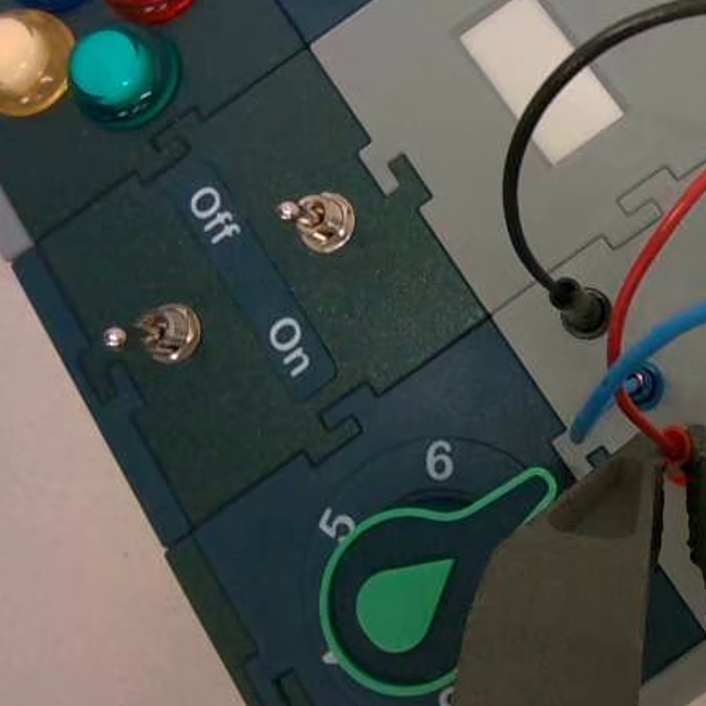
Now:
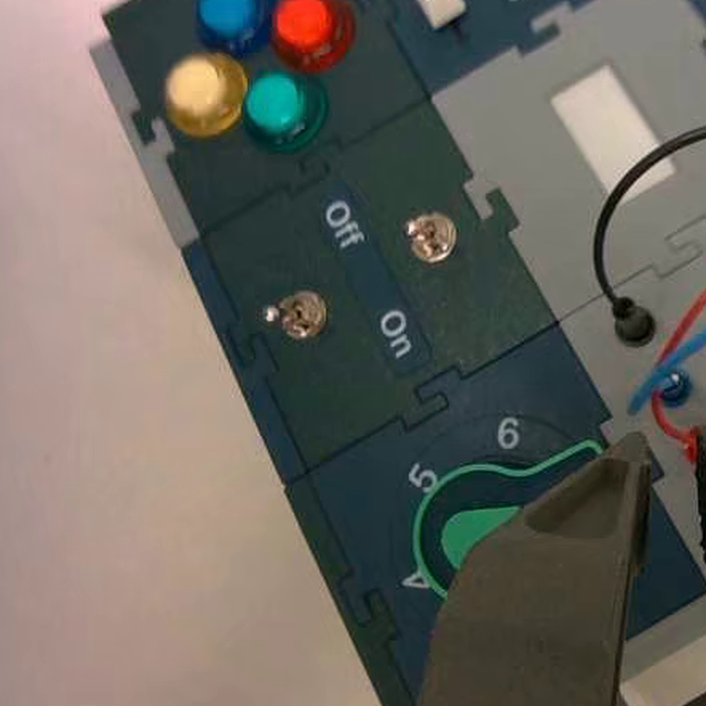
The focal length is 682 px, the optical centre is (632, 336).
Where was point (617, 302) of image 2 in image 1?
[554, 286]
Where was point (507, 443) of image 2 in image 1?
[438, 473]
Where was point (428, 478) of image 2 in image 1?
[344, 525]
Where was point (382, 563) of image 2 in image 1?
[294, 636]
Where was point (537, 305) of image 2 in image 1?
[462, 297]
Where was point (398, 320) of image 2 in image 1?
[291, 329]
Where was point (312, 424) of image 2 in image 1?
[193, 468]
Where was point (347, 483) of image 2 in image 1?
[243, 539]
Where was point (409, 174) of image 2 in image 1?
[290, 145]
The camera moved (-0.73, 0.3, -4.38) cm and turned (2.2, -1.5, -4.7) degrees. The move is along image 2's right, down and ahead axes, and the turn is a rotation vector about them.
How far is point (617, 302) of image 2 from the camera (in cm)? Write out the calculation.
Match in image 1: (554, 286)
Lens distortion: small
Without the rotation = (554, 286) rotated by (-2.2, 1.5, 4.7) degrees = (575, 307)
Disparity in x = 575 − 617 = -42 px
Pixels from centre = 575 − 632 = -57 px
Depth = (focal length × move right − pixels from centre × move ahead) / disparity = (682 × (-0.73) − (-57) × (-4.38)) / (-42) = (-497.86 − 249.66) / (-42) = -747.52 / (-42) = 17.8 cm
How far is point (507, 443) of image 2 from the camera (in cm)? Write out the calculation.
Match in image 1: (438, 473)
Lens distortion: small
Without the rotation = (438, 473) rotated by (-2.2, 1.5, 4.7) degrees = (444, 484)
Disparity in x = 444 − 507 = -63 px
Pixels from centre = 444 − 632 = -188 px
Depth = (focal length × move right − pixels from centre × move ahead) / disparity = (682 × (-0.73) − (-188) × (-4.38)) / (-63) = (-497.86 − 823.44) / (-63) = -1321.3 / (-63) = 21.0 cm
